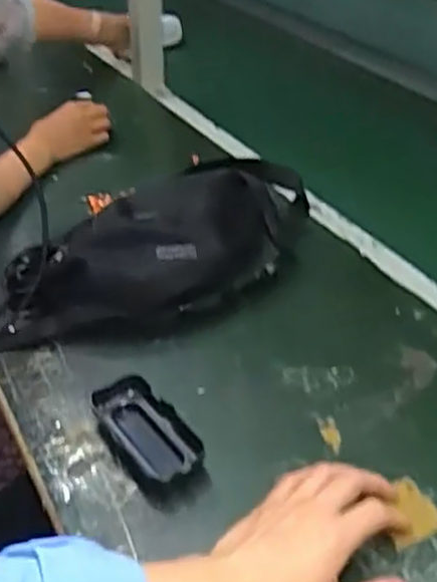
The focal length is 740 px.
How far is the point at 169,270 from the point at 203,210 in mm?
86

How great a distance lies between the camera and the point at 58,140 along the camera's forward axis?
3.172 feet

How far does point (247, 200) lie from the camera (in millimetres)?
792

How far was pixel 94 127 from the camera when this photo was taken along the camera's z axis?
96.3 centimetres

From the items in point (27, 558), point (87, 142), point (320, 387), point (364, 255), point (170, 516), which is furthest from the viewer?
point (87, 142)

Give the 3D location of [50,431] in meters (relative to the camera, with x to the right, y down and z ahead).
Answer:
(-0.142, 0.119, 0.617)

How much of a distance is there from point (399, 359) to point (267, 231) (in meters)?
0.194

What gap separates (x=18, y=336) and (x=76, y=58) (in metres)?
0.650

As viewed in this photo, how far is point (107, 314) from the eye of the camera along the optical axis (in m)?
0.698

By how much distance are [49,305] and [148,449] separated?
7.93 inches

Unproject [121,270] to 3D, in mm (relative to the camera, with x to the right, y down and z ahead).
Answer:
(-96, -20, 717)

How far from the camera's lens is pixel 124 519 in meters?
0.551

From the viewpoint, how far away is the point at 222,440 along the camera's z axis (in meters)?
0.615

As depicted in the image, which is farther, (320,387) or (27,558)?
(320,387)

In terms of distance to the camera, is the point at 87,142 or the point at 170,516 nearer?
the point at 170,516

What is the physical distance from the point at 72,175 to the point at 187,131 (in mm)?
178

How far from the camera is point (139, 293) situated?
27.46 inches

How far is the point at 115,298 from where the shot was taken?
0.701m

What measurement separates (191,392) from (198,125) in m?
0.494

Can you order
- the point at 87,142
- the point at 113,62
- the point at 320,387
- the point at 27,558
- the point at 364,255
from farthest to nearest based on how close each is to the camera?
the point at 113,62
the point at 87,142
the point at 364,255
the point at 320,387
the point at 27,558

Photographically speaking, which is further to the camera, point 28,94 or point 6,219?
point 28,94

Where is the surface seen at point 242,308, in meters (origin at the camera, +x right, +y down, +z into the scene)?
(0.022, 0.017, 0.722)

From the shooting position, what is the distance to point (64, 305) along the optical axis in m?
0.710
